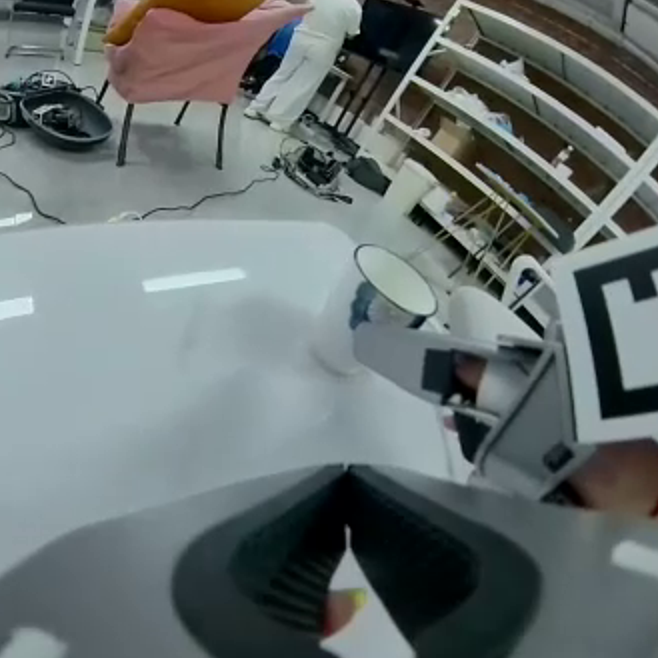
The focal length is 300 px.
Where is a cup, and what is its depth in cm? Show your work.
Position in the image: (375, 269)
Edge pixels: (318, 358), (410, 266)
Size in pixels = √((410 - 318)² + (358 - 266)²) = 130 px
Physical size ≈ 10.7 cm
Distance from the camera = focal length × physical size / size in pixels = 300 × 10.7 / 130 = 24.7 cm
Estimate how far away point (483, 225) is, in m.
2.533
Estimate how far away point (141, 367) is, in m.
0.173
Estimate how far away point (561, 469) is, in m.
0.083
